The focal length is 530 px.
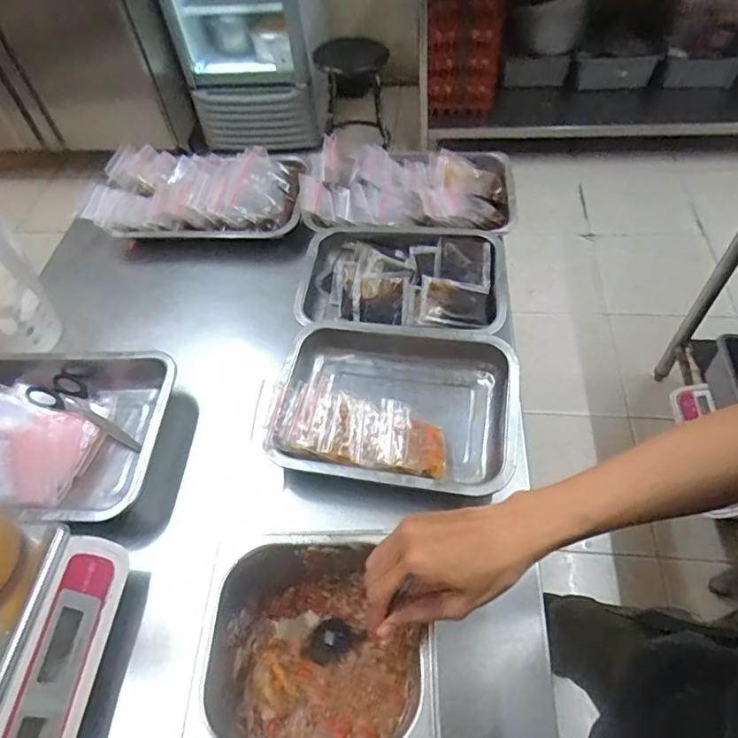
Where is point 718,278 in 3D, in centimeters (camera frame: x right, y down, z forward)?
(84.8, -22.0, 129.6)

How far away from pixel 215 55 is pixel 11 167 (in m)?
0.957

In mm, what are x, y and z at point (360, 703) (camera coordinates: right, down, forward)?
(-7, 265, 422)

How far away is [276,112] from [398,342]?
6.101ft

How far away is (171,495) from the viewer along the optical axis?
0.598 meters

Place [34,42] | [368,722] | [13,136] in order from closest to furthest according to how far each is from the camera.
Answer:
1. [368,722]
2. [34,42]
3. [13,136]

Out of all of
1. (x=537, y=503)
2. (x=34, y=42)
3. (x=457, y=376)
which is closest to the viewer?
(x=537, y=503)

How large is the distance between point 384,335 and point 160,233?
0.390 meters

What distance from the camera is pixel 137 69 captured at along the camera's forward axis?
1.855 m

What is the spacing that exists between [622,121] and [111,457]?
228.9 cm

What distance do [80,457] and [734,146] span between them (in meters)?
2.689

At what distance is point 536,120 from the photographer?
2.132 metres

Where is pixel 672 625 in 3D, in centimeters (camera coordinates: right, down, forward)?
(32.9, 27.7, 57.8)

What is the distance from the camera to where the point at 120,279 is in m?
0.774

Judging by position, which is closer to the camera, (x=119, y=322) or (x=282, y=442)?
(x=282, y=442)

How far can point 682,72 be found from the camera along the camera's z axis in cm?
206.5

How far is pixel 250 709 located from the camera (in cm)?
42.2

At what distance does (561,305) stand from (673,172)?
2.834 feet

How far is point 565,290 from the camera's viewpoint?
1928mm

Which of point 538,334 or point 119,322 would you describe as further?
point 538,334

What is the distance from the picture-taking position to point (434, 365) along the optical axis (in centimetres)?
62.5

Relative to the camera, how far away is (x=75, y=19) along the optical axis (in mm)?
1746

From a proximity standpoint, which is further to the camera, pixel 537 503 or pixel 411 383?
pixel 411 383
